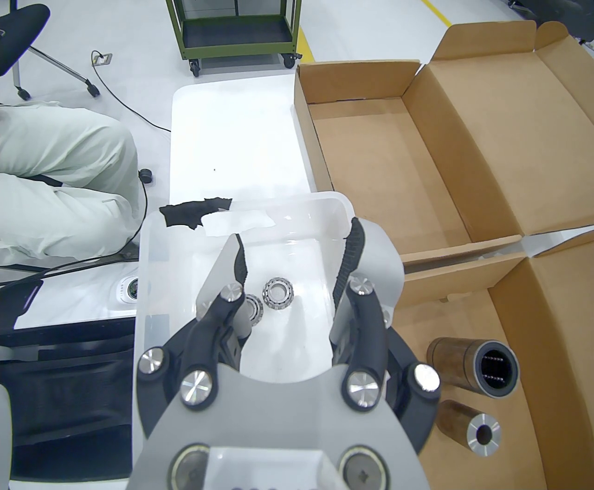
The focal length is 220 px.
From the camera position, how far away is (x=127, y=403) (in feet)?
1.611

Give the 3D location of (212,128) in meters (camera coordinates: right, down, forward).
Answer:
(-0.127, -0.183, 0.365)

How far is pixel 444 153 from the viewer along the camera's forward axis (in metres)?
0.322

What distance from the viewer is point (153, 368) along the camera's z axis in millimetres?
70

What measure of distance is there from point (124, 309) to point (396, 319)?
21.18 inches

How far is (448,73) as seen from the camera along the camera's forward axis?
0.316m

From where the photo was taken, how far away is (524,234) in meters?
0.233

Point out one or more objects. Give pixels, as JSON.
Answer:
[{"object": "clear tub", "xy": [148, 261]}]

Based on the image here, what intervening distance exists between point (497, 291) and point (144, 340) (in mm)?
387

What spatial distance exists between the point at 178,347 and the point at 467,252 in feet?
0.890

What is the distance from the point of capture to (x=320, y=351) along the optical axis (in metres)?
0.255

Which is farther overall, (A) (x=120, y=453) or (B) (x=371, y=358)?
(A) (x=120, y=453)

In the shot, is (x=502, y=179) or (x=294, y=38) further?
(x=294, y=38)

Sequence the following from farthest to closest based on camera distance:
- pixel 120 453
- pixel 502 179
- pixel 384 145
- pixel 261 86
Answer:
pixel 120 453 > pixel 261 86 > pixel 384 145 > pixel 502 179

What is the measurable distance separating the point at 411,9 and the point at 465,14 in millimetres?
623

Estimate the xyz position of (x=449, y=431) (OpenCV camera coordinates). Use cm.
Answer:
(16.4, 19.4, 20.5)

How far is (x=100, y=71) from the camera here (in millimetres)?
1237

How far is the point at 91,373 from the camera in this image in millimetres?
484
